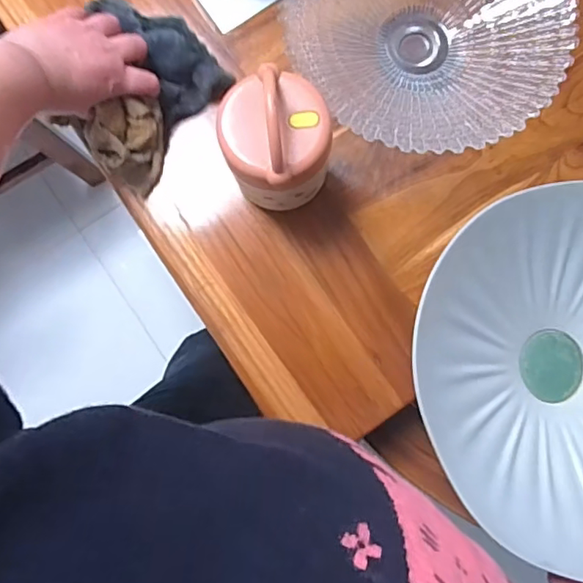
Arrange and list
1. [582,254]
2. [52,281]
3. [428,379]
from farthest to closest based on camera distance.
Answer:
[52,281] > [582,254] > [428,379]

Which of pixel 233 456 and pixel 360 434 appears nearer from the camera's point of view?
pixel 233 456

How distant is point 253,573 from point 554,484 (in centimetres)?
32.2

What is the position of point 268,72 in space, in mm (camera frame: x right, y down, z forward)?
(-17, -169, 418)

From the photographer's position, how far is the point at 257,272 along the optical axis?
56.1 centimetres

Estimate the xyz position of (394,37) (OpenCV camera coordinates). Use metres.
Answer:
(0.108, -0.265, 0.555)

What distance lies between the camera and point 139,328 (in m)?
1.35

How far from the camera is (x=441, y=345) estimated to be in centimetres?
39.2

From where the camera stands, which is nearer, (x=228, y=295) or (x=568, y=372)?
(x=568, y=372)

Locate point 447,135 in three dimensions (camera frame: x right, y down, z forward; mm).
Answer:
(143, -143, 488)

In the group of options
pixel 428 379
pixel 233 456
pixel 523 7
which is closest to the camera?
pixel 233 456

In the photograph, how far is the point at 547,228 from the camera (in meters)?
0.42

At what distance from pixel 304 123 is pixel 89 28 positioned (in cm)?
22.2

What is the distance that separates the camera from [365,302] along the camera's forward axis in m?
0.56

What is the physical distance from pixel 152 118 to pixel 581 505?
499 mm

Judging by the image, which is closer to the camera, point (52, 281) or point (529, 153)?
point (529, 153)

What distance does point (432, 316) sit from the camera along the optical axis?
1.258ft

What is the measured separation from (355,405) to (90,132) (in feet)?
1.22

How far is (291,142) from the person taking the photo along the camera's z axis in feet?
1.44

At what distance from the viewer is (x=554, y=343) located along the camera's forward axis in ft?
1.52

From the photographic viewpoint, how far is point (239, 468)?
0.661 feet

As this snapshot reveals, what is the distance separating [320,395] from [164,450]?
36.6 centimetres

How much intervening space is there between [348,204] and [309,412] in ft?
0.69
